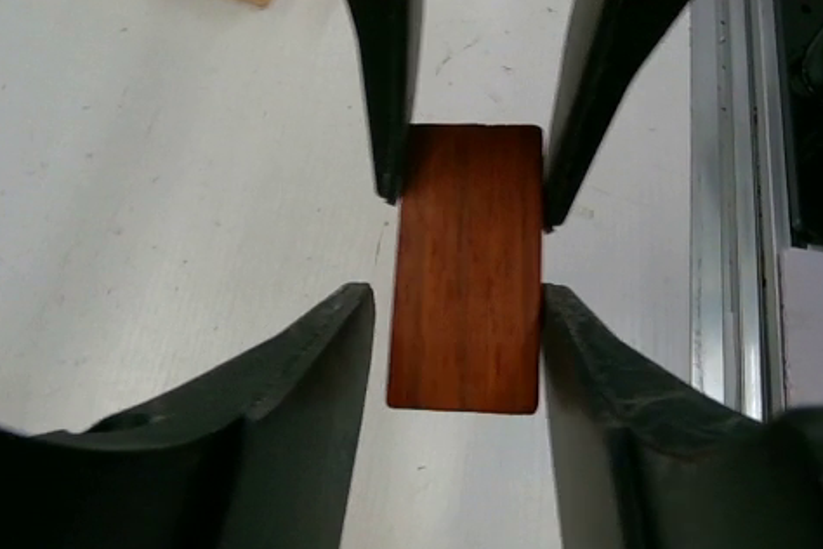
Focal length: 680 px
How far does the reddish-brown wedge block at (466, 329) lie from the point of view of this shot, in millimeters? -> 134 millimeters
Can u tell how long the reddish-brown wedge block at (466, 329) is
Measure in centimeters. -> 6 centimeters
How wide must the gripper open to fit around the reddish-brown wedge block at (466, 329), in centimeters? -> 3 centimeters
